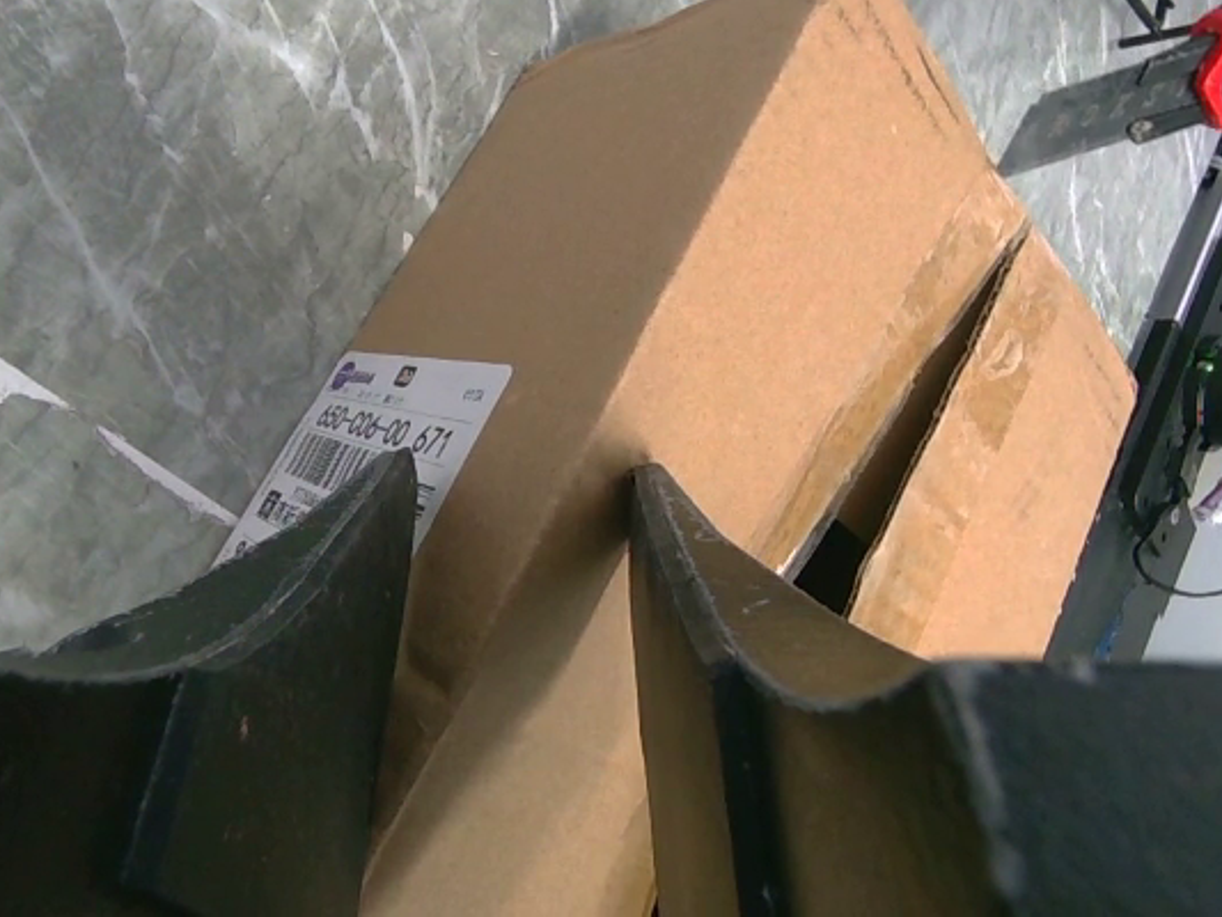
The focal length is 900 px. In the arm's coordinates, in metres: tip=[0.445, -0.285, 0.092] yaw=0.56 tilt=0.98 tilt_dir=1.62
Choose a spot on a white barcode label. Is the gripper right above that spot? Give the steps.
White barcode label: pixel (384, 402)
Spot straight below the gripper: (516, 479)
Error right in the image ≈ -0.001 m
Error up in the image ≈ 0.009 m
Image right, in the arm's axes = (cos(yaw), sin(yaw)) = (cos(0.56), sin(0.56)) = (0.847, 0.531)
Image up, in the arm's axes = (-sin(yaw), cos(yaw)) = (-0.531, 0.847)
Move = error right · image right + error up · image up = -0.001 · (0.847, 0.531) + 0.009 · (-0.531, 0.847) = (-0.006, 0.007) m
Target = tip + move = (0.445, -0.285) + (-0.006, 0.007) = (0.439, -0.278) m
Distance to move = √((-0.006)² + 0.007²) = 0.009 m
Lined up (within 0.02 m)? 0.009 < 0.02, so yes
